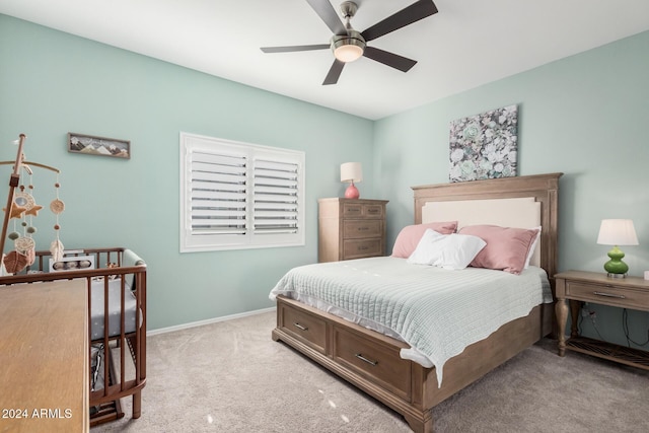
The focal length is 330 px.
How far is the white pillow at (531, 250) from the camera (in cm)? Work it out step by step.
Edges: (532, 228), (528, 267)
Real span: about 35.9 cm
Apparent span = sqrt((532 - 528)^2 + (267 - 228)^2) = 39 px
Distance = focal length * real span / apparent span = 330 * 35.9 / 39 = 303.8 cm
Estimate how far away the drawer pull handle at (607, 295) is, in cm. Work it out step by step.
Edges: (593, 293), (625, 297)
Real span: about 24.9 cm
Apparent span = sqrt((625 - 593)^2 + (297 - 293)^2) = 32 px
Distance = focal length * real span / apparent span = 330 * 24.9 / 32 = 256.8 cm
